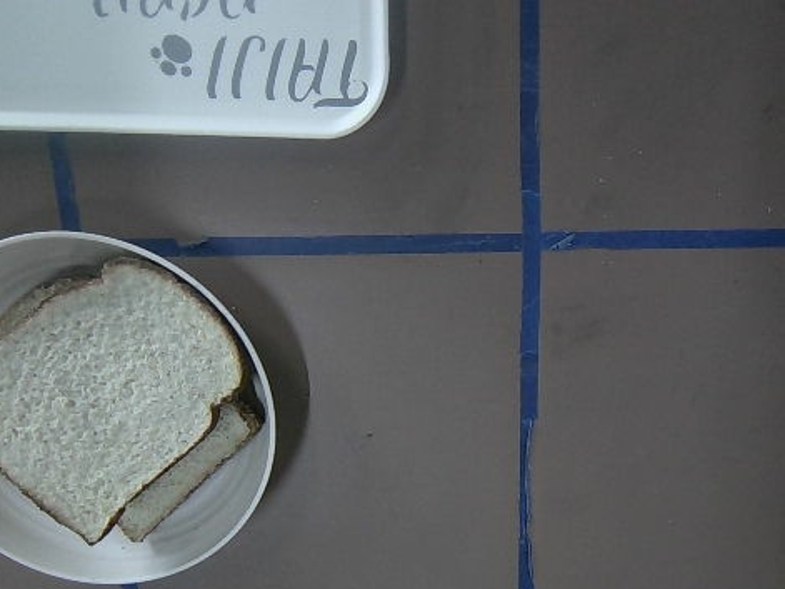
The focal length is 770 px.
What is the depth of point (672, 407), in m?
0.45
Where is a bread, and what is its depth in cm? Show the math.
Position in the image: (89, 399)
Edge pixels: (7, 476), (191, 292)
Size in pixels = √((191 - 7)² + (476 - 292)²) = 260 px
Physical size ≈ 13.5 cm
Distance = focal length · physical size / size in pixels = 770 · 13.5 / 260 = 40.0 cm
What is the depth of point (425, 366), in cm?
43.7
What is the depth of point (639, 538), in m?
0.47
